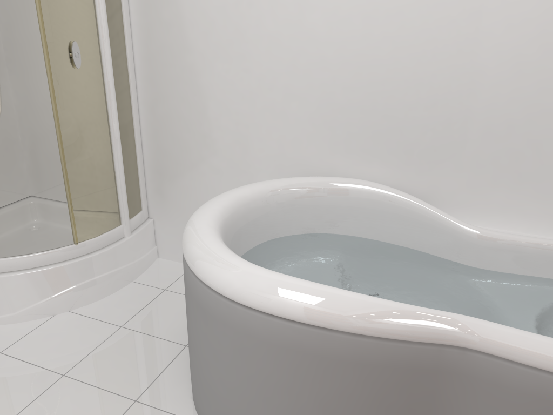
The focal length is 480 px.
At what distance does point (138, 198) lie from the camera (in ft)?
8.21

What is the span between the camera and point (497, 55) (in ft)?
5.68

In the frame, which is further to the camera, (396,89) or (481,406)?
(396,89)

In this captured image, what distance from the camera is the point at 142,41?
2.27 metres

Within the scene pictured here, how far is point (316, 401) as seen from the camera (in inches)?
49.8

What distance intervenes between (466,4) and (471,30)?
0.09 meters

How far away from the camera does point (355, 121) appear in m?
2.01

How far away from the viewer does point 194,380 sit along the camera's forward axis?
1602 millimetres

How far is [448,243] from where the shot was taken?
179 cm

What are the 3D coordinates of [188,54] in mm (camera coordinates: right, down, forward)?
(-406, -704, 2203)

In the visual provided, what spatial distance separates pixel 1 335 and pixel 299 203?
1390 mm

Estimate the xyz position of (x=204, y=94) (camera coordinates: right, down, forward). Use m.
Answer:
(-0.34, -0.53, 2.24)

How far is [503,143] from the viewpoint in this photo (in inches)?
71.8

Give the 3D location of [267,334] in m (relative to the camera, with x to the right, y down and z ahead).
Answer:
(-0.02, 0.33, 1.23)

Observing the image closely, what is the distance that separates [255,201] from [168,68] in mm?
869

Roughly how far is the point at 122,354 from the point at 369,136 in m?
1.35

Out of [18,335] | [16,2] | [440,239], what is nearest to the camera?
[440,239]

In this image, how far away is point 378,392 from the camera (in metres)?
1.24

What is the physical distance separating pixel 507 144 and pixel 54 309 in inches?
80.4

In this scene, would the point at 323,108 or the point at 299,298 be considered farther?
the point at 323,108

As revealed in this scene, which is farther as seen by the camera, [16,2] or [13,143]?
[13,143]

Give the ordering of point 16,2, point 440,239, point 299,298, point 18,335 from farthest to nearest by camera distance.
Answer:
point 16,2 → point 18,335 → point 440,239 → point 299,298

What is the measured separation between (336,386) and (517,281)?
2.74ft
